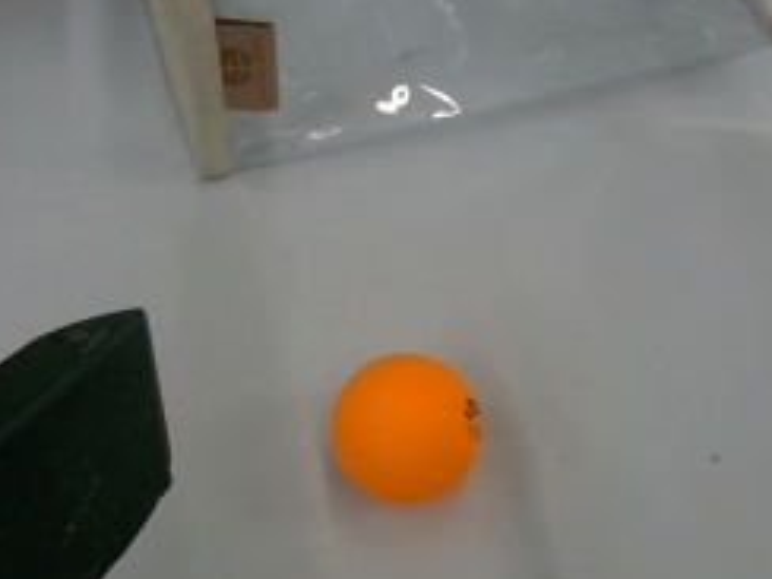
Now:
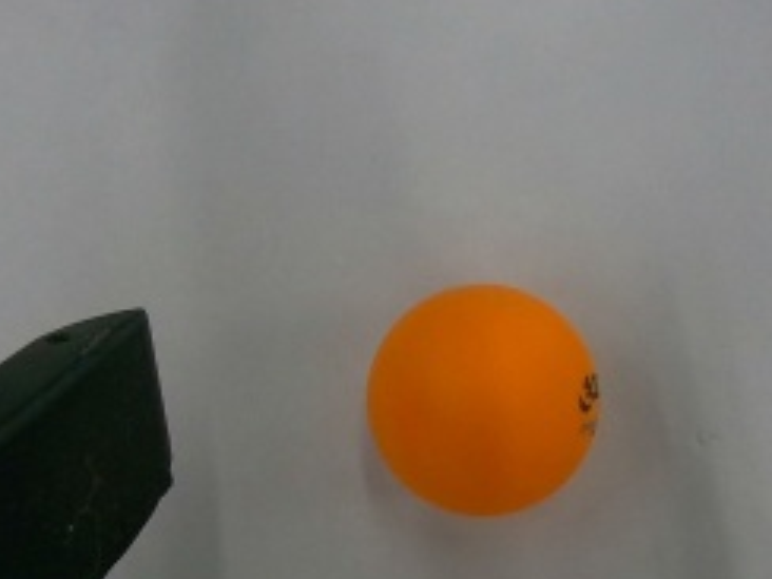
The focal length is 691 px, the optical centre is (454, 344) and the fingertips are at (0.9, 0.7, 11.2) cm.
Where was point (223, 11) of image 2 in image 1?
[216, 211]
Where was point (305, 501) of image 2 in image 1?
[282, 526]
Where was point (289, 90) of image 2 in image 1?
[262, 256]
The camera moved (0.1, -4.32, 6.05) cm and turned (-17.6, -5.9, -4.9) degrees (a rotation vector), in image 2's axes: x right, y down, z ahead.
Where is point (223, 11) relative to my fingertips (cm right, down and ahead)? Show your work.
In image 1: (216, 211)
Lens distortion: small
Without the rotation = (216, 211) rotated by (17.6, 5.9, 4.9) degrees = (293, -42)
Shift in x = 293 - 223 = 70 px
Pixels from centre = 293 - 454 = -161 px
Depth = (focal length × move right - pixels from centre × move ahead) / shift = (691 × 0.1 - (-161) × 6.05) / 70 = (69.1 - (-974.05)) / 70 = 1043.15 / 70 = 14.9 cm
Right of the camera = (x - centre x) × depth / focal length = (223 - 454) × 14.9 / 691 = -5.0 cm
Down from the camera = (y - centre y) × depth / focal length = (11 - 344) × 14.9 / 691 = -7.2 cm
From the fingertips = (right, down, depth) - fingertips = (-5.0, -7.2, 14.9) - (0.9, 0.7, 11.2) = (-5.9, -7.9, 3.7) cm
Between the fingers? no
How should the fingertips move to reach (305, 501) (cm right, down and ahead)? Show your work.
In image 1: (282, 526)
Lens distortion: small
Without the rotation = (282, 526) rotated by (17.6, 5.9, 4.9) degrees = (355, 297)
Shift in y = 297 - 501 = -204 px
Pixels from centre = 297 - 344 = -47 px
Depth = (focal length × move down - pixels from centre × move ahead) / shift = (691 × (-4.32) - (-47) × 6.05) / (-204) = (-2985.12 - (-284.35)) / (-204) = -2700.77 / (-204) = 13.2 cm
Right of the camera = (x - centre x) × depth / focal length = (305 - 454) × 13.2 / 691 = -2.8 cm
Down from the camera = (y - centre y) × depth / focal length = (501 - 344) × 13.2 / 691 = 3.0 cm
From the fingertips = (right, down, depth) - fingertips = (-2.8, 3.0, 13.2) - (0.9, 0.7, 11.2) = (-3.7, 2.3, 2.0) cm
Between the fingers? no
